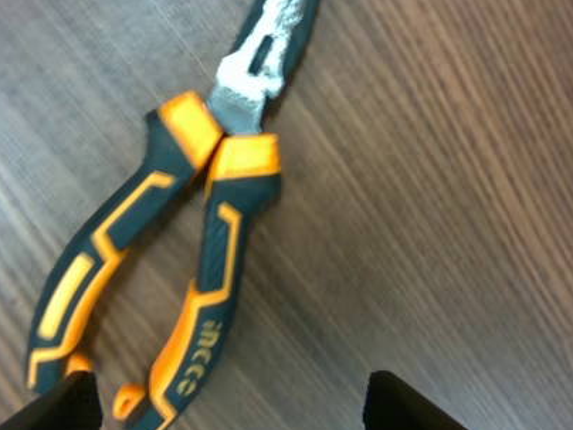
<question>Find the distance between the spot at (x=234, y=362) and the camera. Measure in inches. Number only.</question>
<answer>6.2</answer>
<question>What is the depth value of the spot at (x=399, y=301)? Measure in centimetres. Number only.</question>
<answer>15.9</answer>
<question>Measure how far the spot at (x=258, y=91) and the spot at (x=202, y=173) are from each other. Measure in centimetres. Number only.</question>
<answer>3.1</answer>
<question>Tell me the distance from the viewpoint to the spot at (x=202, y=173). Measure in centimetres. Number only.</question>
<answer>14.2</answer>
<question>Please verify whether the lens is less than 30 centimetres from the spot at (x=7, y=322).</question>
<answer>yes</answer>
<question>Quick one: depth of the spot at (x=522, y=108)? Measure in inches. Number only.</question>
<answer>6.0</answer>
